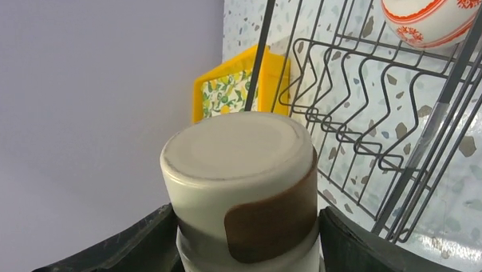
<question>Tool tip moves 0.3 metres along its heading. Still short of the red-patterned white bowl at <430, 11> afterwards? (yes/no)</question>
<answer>no</answer>
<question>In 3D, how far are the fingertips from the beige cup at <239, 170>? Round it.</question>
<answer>0.04 metres</answer>
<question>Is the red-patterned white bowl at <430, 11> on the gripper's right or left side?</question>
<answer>right</answer>
